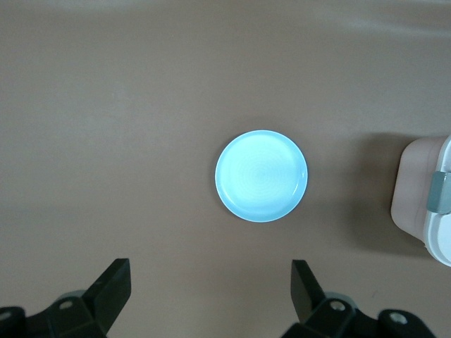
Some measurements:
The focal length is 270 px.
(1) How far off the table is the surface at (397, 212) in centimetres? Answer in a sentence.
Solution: Its height is 3.4 cm.
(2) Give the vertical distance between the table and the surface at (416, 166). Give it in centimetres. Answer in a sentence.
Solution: It's 7.3 cm up.
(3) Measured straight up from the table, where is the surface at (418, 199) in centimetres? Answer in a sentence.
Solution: It's 9.6 cm up.
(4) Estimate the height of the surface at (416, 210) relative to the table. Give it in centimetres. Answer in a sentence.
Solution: Its height is 9.7 cm.
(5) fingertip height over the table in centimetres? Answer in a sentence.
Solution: The tips are 40.3 cm up.
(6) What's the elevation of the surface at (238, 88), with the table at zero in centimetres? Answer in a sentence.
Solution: It's 0.0 cm up.
